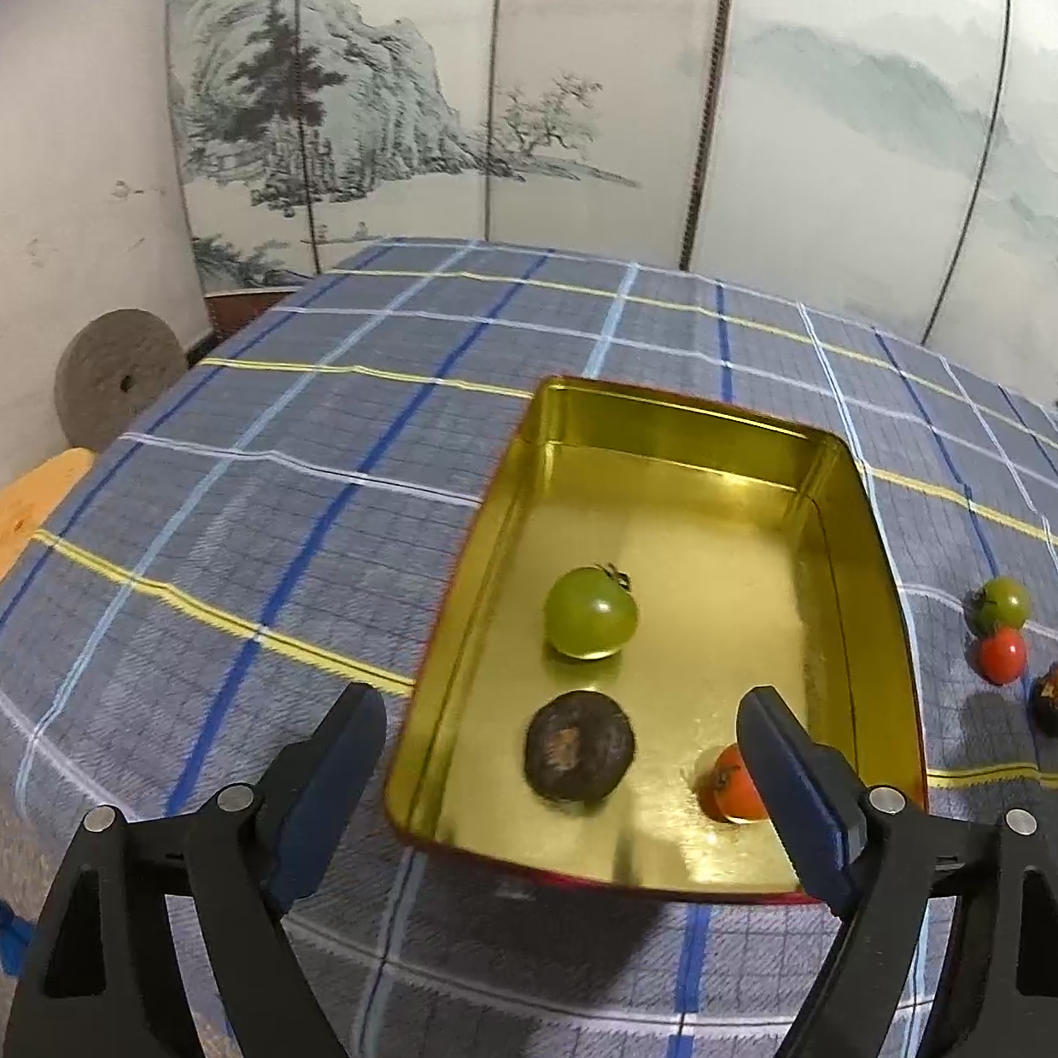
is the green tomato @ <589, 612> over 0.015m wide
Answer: yes
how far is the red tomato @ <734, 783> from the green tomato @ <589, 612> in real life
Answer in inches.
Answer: Close to 3in.
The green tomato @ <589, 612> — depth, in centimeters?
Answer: Around 20cm.
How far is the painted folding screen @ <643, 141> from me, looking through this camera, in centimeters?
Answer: Around 71cm.
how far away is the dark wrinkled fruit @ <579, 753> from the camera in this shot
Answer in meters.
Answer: 0.16m or so.
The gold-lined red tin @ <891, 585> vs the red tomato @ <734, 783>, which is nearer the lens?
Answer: The red tomato, by the look of it.
